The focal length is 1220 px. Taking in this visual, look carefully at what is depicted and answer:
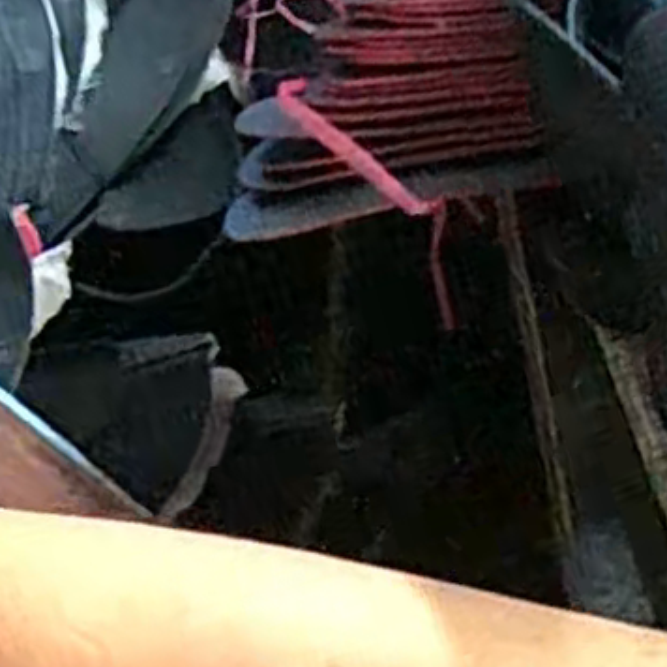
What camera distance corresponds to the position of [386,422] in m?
0.623

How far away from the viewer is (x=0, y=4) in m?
0.758

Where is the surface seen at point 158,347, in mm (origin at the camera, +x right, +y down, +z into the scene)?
(-85, 7, 633)

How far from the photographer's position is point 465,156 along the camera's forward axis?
44.0cm

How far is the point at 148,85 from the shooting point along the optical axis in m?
0.802

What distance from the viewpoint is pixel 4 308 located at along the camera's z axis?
0.610 meters

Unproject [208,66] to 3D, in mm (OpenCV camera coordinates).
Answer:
(-79, -175, 819)

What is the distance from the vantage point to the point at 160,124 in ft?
2.631

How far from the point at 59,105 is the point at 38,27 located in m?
0.048

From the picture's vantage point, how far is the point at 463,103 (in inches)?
17.83

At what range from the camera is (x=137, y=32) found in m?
0.812

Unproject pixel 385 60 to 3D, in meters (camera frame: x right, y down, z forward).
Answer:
(0.021, -0.108, 0.484)

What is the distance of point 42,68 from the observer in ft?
2.556
